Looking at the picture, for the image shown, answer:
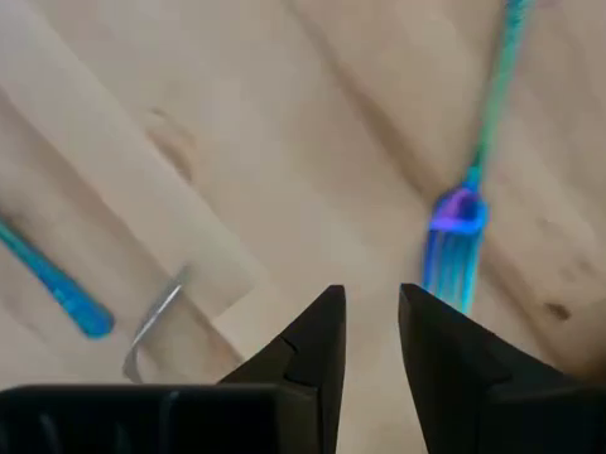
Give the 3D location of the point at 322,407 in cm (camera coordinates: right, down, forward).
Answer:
(0.3, 3.0, 6.7)

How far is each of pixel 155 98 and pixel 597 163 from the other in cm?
19.8

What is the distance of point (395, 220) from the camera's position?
188 mm

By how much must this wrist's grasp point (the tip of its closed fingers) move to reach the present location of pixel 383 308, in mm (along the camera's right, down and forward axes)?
(20, 21, 94)

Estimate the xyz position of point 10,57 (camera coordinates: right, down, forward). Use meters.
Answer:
(-0.134, -0.078, 0.199)

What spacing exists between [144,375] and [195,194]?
0.370ft

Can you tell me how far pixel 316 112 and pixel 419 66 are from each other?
0.048 metres

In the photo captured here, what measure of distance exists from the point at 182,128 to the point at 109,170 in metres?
0.044

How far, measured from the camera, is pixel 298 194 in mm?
193

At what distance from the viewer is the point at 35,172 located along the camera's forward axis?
21.4 centimetres

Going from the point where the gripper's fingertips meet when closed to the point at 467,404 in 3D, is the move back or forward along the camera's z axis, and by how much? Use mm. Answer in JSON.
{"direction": "back", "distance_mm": 42}

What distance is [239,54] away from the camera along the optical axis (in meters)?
0.180

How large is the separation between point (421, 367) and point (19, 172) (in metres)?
0.218

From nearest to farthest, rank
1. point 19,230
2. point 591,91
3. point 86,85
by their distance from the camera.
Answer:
point 591,91 < point 86,85 < point 19,230

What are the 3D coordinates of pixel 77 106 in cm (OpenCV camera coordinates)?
(-10.5, -5.6, 20.0)

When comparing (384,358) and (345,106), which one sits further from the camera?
(384,358)

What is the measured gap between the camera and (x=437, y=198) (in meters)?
0.182

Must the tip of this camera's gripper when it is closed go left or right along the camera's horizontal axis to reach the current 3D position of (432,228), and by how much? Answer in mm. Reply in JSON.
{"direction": "right", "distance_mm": 40}

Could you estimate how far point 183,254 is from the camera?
8.36 inches

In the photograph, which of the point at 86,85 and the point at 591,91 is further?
the point at 86,85

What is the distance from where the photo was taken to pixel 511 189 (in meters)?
0.175

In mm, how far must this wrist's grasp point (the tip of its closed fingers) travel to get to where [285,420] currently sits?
72

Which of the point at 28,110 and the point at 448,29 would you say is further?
the point at 28,110

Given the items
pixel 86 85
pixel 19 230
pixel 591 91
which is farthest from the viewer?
pixel 19 230

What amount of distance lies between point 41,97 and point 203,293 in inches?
4.72

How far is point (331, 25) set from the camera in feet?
0.559

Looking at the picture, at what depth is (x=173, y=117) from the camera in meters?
0.194
